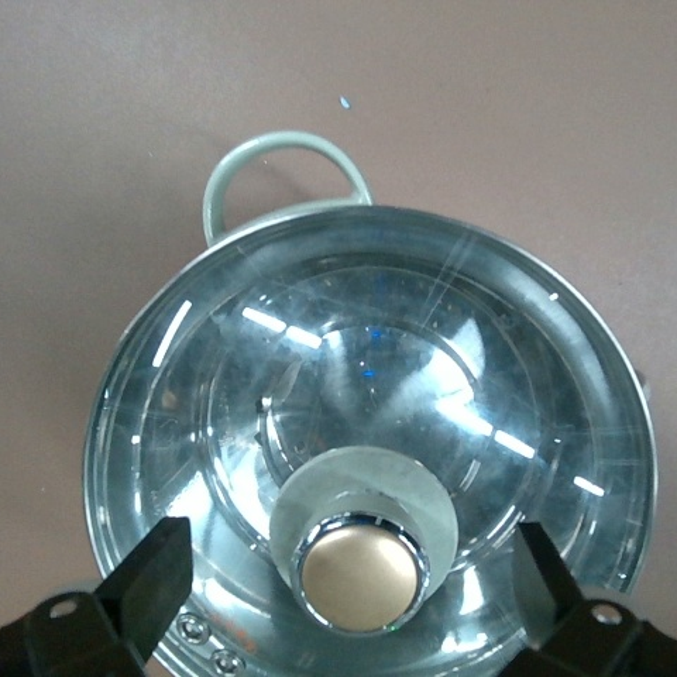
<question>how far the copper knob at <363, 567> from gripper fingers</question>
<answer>19mm</answer>
